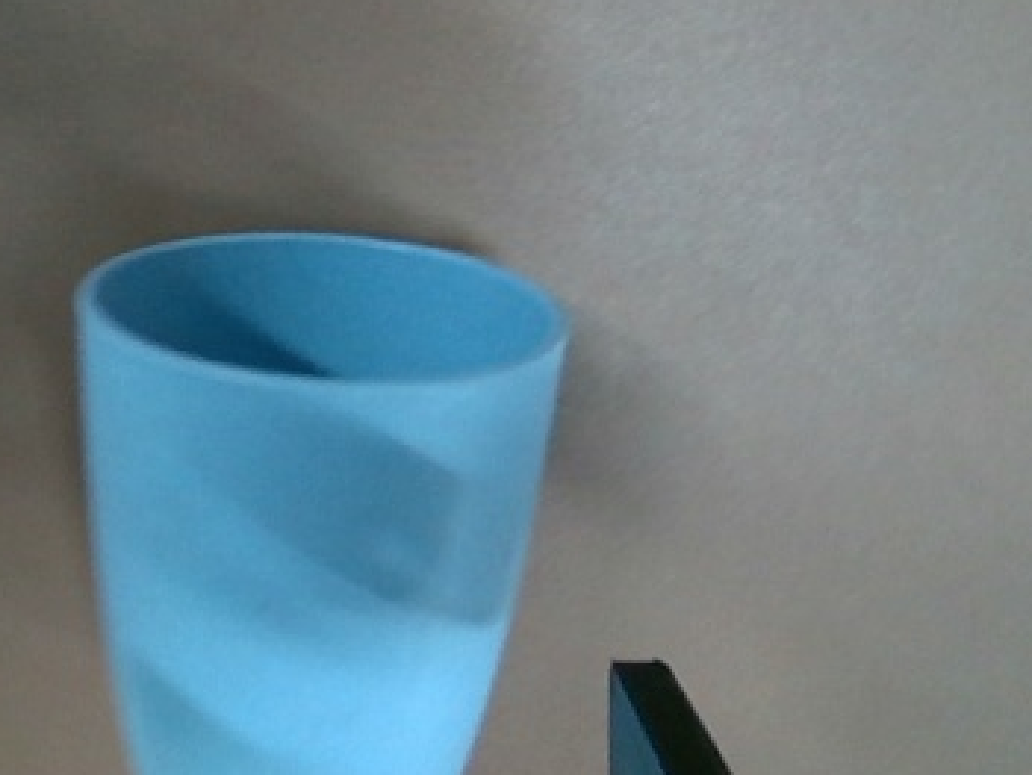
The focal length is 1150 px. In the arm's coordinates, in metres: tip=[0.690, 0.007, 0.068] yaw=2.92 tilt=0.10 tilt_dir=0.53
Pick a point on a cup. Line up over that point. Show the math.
Cup: at (319, 567)
Where the gripper would land: (277, 687)
Gap right in the picture: about 0.007 m
Gap up in the picture: about 0.022 m
Picture right, in the arm's axes = (cos(yaw), sin(yaw)) = (cos(2.92), sin(2.92)) = (-0.976, 0.220)
Picture up, in the arm's axes = (-sin(yaw), cos(yaw)) = (-0.220, -0.976)
Move = gap right * picture right + gap up * picture up = 0.007 * (-0.976, 0.220) + 0.022 * (-0.220, -0.976) = (-0.012, -0.020) m
Target = tip + move = (0.690, 0.007) + (-0.012, -0.020) = (0.678, -0.013) m
Length of the move = sqrt((-0.012)^2 + (-0.020)^2) = 0.023 m
Lined up to begin with (within 0.02 m)? 0.023 >= 0.02, so no
